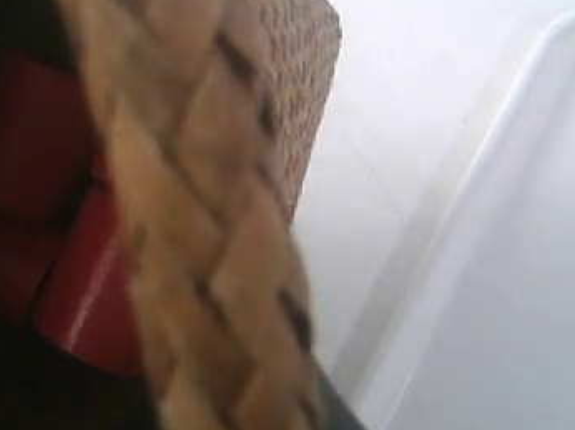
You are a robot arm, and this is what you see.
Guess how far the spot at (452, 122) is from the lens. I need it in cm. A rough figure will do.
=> 39
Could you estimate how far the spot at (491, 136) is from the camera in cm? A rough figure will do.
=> 39
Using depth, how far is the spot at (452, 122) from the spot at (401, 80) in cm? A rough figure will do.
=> 3
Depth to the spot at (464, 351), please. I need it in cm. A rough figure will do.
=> 35
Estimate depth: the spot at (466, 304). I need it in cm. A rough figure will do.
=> 36
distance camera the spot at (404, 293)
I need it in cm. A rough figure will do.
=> 36
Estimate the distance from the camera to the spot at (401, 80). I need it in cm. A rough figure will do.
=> 40
